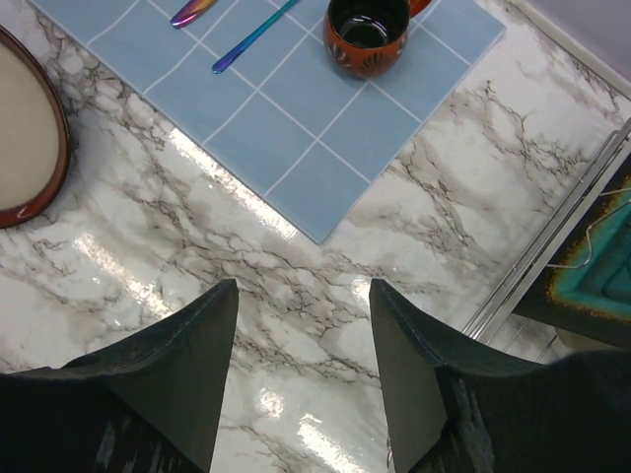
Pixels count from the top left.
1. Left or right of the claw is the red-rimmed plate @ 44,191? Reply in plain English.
Left, that's it.
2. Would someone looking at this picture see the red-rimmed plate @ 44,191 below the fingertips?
No.
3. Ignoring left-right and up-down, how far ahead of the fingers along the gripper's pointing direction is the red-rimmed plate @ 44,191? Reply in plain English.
I'd say 0.192 meters.
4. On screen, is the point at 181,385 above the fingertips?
No.
